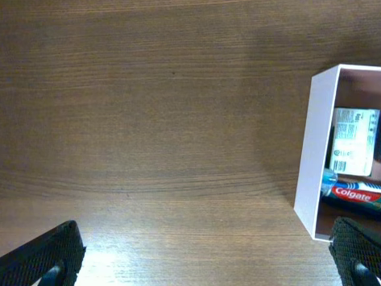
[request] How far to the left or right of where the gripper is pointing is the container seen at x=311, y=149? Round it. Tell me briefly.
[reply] Laterally, the container seen at x=311, y=149 lies away from the gripper tips by 0.13 m right.
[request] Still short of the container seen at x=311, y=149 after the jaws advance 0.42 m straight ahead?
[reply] nope
